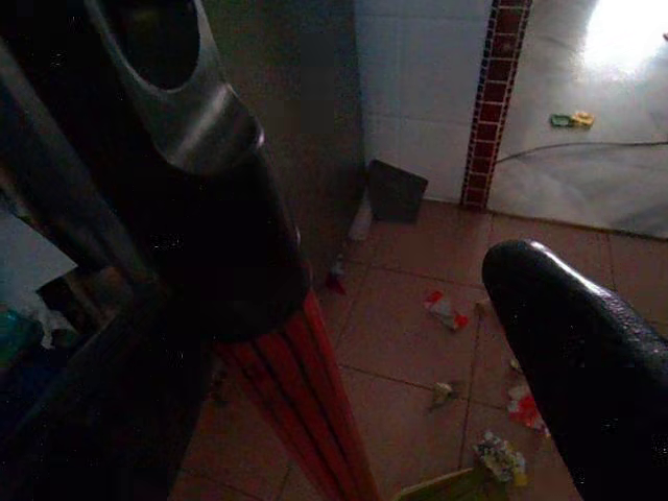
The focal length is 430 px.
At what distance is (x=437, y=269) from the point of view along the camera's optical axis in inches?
41.08

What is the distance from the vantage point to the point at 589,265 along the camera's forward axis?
3.351 feet

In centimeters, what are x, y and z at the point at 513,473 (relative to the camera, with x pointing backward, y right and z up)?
(-70.4, 28.8, -37.4)

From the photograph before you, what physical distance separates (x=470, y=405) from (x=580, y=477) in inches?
32.25

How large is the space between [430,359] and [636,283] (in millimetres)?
520

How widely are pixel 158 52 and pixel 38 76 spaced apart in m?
0.018

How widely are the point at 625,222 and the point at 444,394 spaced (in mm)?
699

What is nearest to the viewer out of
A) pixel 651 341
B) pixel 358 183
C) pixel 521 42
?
pixel 651 341

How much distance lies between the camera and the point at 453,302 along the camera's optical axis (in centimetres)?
97.3

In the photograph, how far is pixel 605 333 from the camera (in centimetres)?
6.7

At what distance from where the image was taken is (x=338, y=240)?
3.262 feet

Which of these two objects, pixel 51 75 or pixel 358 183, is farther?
pixel 358 183

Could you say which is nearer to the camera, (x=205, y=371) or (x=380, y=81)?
(x=205, y=371)

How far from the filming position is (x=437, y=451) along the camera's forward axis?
769 mm

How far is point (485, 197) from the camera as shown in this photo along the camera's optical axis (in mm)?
1143

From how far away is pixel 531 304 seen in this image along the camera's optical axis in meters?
0.085

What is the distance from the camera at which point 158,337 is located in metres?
0.073

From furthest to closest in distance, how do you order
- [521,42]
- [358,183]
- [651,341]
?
[358,183]
[521,42]
[651,341]

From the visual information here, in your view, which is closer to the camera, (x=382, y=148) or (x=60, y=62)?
(x=60, y=62)

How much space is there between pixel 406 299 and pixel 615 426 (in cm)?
94.1

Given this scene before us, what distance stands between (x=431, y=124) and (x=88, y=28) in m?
1.067

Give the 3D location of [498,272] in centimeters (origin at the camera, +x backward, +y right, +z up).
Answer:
(-10.1, 3.8, -0.6)

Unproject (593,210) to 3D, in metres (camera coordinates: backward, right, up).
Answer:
(-1.153, 0.688, 0.099)
